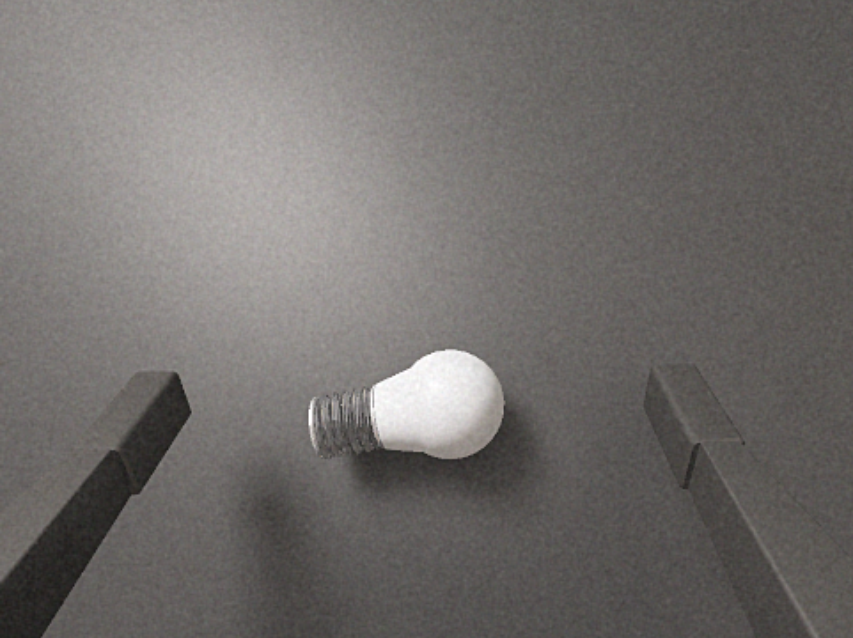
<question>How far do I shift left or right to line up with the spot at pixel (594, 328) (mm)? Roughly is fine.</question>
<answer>41 millimetres to the right.</answer>
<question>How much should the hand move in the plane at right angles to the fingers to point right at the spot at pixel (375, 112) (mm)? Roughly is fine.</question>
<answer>15 millimetres to the left, 40 millimetres up.</answer>
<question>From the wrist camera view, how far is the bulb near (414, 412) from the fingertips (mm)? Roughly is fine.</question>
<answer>About 5 millimetres.</answer>
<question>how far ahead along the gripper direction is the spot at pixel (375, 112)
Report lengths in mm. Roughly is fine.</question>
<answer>About 75 millimetres.</answer>
